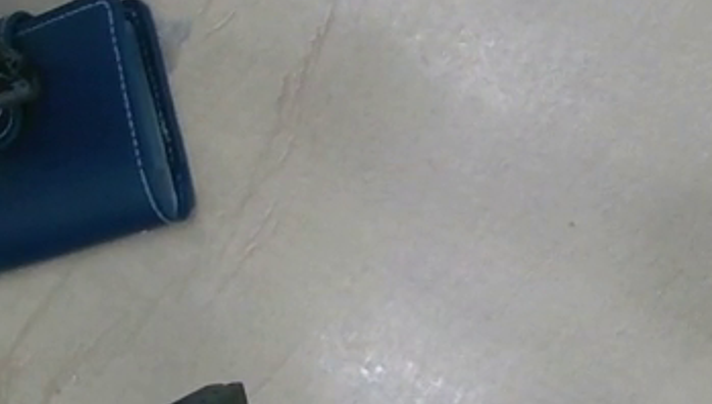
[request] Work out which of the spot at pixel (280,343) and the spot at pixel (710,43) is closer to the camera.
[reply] The spot at pixel (710,43)
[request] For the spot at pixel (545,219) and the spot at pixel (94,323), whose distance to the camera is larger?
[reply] The spot at pixel (94,323)
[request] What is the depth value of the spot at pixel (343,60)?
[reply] 284 mm
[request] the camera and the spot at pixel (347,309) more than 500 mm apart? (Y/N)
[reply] N
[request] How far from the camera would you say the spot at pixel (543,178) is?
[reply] 257 mm
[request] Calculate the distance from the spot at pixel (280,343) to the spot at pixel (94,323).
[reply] 72 mm
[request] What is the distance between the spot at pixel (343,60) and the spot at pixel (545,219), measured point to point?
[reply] 81 mm
